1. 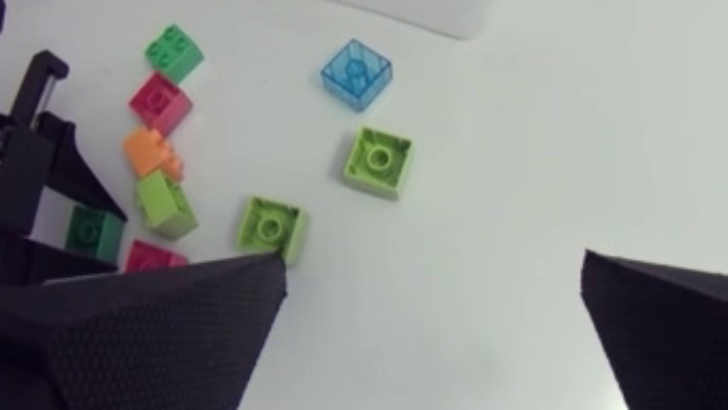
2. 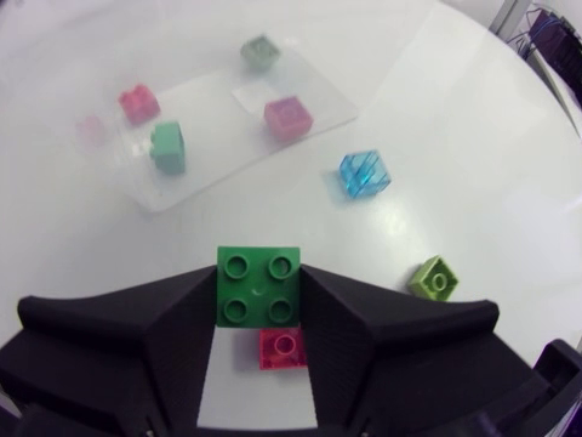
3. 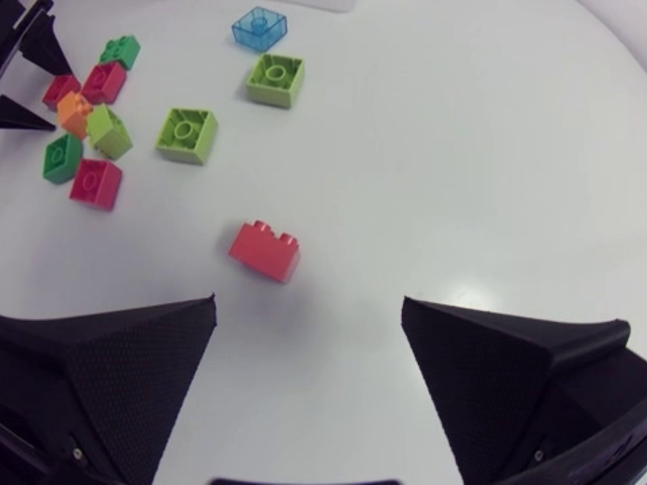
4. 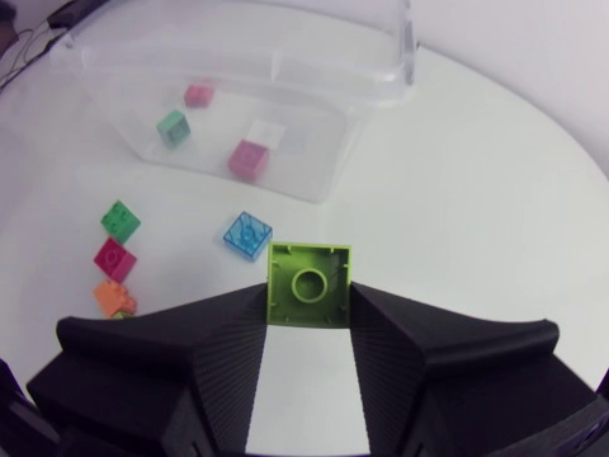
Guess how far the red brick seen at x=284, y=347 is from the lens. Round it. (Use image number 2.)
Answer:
16 cm
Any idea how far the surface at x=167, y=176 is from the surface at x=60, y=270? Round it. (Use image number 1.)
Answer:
9 cm
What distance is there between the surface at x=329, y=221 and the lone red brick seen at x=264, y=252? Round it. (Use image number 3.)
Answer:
5 cm
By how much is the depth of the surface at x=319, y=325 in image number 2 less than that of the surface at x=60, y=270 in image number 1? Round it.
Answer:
16 cm
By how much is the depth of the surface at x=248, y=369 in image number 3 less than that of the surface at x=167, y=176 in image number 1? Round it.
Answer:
11 cm
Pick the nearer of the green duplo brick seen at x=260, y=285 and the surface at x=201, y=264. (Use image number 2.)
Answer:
the green duplo brick seen at x=260, y=285
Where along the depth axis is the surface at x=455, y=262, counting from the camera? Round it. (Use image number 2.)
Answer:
22 cm
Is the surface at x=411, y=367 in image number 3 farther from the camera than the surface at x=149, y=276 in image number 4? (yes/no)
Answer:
no
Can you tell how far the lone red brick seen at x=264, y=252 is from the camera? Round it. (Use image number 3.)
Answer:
15 cm
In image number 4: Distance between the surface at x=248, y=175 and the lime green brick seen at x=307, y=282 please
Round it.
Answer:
20 cm
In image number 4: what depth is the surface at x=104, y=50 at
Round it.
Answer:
13 cm
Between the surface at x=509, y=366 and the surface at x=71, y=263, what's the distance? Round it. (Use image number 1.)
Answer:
25 cm
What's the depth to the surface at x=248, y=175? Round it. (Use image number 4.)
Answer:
27 cm
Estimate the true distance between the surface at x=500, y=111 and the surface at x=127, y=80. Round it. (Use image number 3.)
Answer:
32 cm
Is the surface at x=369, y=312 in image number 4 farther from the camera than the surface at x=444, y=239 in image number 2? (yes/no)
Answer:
no
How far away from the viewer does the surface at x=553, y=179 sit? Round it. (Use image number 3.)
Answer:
20 cm
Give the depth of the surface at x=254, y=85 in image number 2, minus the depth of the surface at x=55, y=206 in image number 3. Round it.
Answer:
8 cm
